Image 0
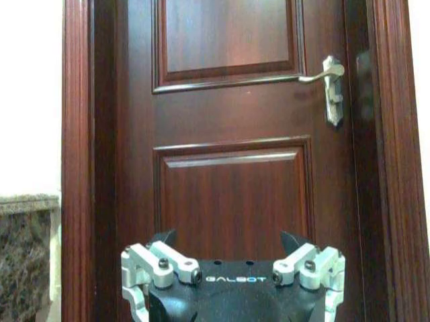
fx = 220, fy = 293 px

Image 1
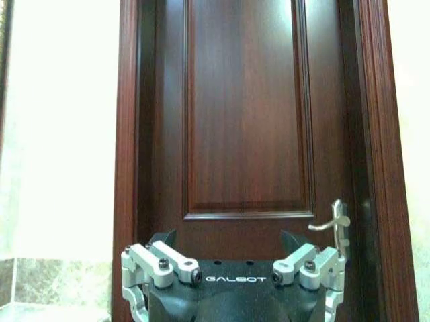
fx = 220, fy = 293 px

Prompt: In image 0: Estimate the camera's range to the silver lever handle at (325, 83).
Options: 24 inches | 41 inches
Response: 24 inches

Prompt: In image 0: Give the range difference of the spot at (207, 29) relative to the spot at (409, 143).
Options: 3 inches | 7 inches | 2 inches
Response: 7 inches

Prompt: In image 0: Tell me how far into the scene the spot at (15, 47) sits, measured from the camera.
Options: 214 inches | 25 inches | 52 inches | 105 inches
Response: 25 inches

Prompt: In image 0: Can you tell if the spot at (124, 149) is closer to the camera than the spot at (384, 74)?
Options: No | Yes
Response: No

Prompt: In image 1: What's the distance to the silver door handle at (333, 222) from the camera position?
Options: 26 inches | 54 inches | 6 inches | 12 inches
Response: 26 inches

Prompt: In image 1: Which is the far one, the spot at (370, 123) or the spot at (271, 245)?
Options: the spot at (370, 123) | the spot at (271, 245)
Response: the spot at (271, 245)

